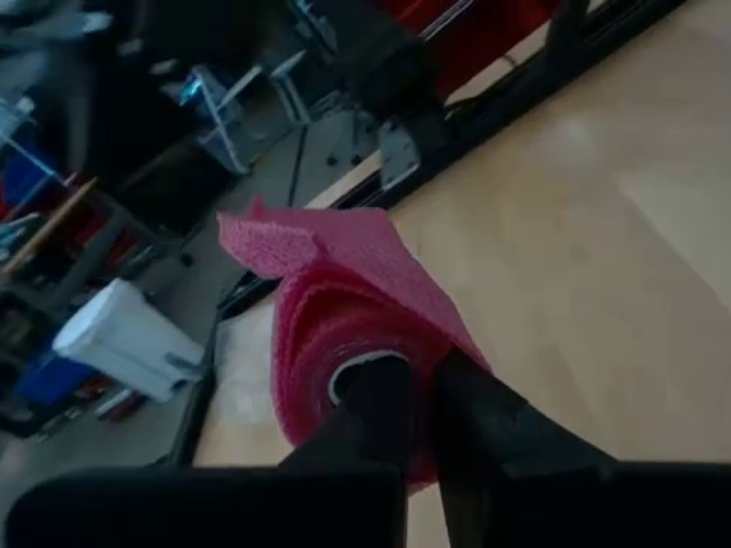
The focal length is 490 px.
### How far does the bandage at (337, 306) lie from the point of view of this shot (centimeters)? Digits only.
10.1

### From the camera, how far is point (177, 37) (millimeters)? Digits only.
213

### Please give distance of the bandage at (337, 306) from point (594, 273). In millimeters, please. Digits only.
274

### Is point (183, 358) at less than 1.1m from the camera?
no

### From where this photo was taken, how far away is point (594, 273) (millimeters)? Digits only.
324

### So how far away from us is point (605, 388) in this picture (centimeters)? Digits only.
26.8

